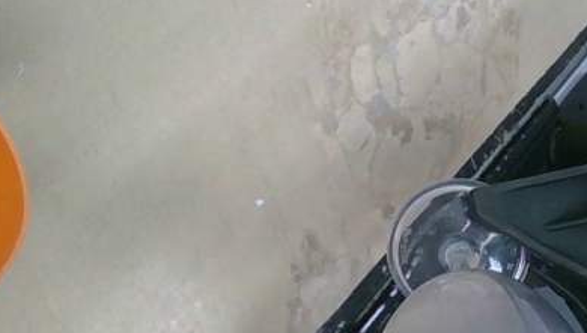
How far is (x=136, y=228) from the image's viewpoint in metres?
0.401

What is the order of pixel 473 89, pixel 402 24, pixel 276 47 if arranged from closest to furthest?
pixel 276 47 < pixel 402 24 < pixel 473 89

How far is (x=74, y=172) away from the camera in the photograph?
38.8 cm

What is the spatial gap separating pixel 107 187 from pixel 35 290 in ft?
0.221

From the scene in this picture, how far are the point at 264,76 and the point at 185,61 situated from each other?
2.07 inches

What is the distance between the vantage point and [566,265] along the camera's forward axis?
0.262m

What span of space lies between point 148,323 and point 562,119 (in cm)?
41.8

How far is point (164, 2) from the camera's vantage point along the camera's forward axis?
424 mm

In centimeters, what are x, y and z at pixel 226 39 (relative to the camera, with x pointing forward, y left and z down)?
(44.2, 3.9, -7.9)

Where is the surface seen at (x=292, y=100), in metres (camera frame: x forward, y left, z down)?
(0.462, -0.002, -0.045)

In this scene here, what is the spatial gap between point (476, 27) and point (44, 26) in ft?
1.112

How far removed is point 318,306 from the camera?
0.457 meters

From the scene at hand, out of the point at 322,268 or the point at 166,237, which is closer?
the point at 166,237

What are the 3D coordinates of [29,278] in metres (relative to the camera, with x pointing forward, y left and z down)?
(0.371, 0.137, 0.061)

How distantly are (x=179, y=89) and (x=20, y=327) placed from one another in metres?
0.162

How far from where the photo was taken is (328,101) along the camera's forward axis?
0.477 meters

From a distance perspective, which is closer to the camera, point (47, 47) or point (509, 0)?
point (47, 47)

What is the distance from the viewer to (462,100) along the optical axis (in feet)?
1.791

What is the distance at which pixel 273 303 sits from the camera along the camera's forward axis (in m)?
0.440

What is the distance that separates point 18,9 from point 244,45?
12.8cm

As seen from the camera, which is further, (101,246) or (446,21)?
(446,21)

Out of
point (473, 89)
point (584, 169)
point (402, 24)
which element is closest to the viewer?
point (584, 169)

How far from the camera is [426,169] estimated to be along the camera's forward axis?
0.518 m
